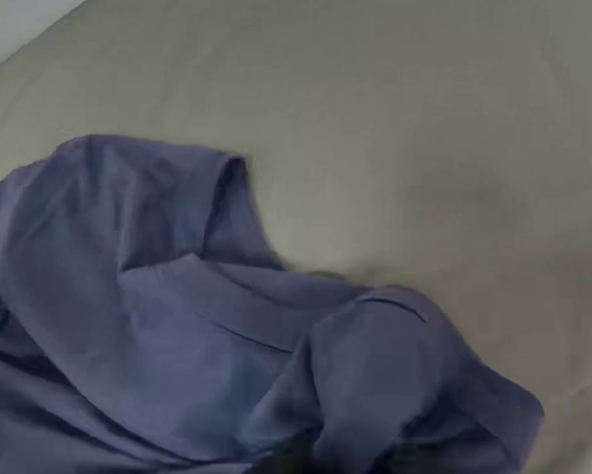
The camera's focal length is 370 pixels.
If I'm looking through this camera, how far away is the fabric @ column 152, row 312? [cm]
17.5 cm
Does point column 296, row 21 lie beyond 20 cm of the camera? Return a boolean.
true
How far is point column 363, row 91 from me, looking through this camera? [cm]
19.8 cm
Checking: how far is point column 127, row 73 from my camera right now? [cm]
31.1 cm
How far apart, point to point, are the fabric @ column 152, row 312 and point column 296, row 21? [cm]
23.1 cm
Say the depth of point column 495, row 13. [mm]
202 mm
